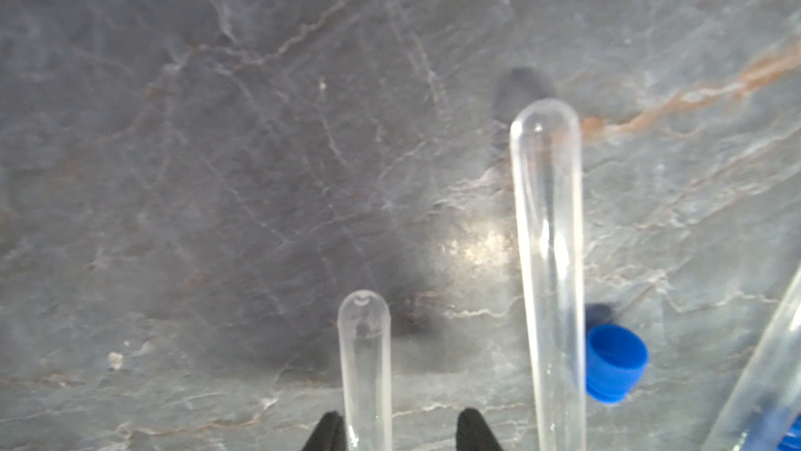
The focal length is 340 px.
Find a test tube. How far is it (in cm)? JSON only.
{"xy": [546, 128], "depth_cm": 7.2}
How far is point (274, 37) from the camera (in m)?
0.06
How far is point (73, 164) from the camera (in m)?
0.07
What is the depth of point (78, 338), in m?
0.09
